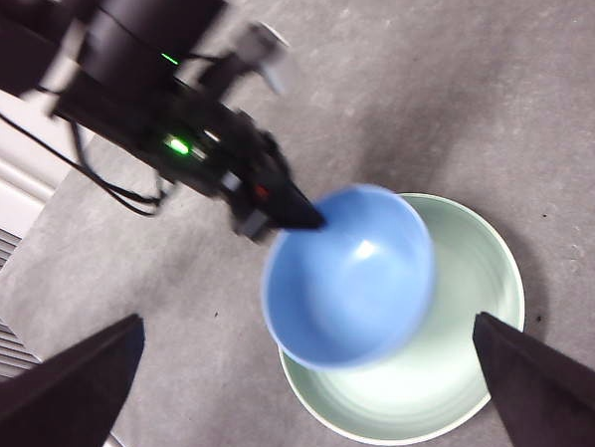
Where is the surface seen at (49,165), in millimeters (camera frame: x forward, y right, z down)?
(1352, -734, -171)

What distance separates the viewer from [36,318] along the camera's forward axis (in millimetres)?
638

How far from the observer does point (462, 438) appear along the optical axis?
307mm

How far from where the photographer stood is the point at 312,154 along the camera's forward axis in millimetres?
511

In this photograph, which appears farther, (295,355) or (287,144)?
(287,144)

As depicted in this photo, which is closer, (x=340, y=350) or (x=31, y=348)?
(x=340, y=350)

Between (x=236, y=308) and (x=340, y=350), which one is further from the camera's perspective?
(x=236, y=308)

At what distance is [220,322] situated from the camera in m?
0.462

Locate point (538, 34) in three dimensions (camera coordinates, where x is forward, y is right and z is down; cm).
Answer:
(42.6, 23.2, -18.2)

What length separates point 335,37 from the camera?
23.22 inches

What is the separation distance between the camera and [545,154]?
1.204 feet

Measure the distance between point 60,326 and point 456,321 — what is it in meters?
0.507

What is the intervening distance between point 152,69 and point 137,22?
2.7cm

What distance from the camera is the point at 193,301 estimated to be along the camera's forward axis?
0.496 metres

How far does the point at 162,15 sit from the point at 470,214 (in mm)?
257

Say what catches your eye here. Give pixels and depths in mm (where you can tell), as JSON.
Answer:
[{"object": "bowl", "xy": [349, 273], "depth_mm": 371}, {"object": "plate", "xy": [480, 381]}]

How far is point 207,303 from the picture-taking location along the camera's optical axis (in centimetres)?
48.4

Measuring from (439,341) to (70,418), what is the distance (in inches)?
11.70
